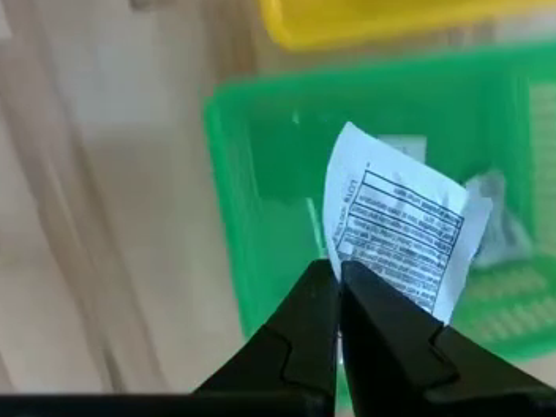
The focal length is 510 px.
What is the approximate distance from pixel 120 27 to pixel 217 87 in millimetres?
42

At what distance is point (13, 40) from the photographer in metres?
0.191

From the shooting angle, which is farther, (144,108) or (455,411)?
(144,108)

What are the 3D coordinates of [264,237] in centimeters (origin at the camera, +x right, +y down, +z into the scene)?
(-0.5, 1.2, 21.8)

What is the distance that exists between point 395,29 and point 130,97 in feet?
0.345

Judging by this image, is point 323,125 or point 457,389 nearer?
point 457,389

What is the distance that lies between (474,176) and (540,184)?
0.095 ft

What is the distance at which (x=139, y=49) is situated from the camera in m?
0.198

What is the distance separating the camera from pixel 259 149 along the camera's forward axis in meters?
0.211

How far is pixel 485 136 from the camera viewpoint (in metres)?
0.225

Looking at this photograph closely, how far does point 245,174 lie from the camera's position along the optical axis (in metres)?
0.203

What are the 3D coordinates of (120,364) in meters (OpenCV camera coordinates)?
(-0.067, 0.067, 0.224)

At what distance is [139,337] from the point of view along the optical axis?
0.222m

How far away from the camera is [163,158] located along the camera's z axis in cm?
20.8

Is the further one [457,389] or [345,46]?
[345,46]

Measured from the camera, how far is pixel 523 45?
16.0 centimetres

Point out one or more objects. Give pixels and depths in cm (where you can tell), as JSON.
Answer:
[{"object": "green tray", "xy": [269, 157], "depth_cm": 21.3}, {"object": "white printed packet", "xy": [401, 236]}]

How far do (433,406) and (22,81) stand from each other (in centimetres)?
19.1
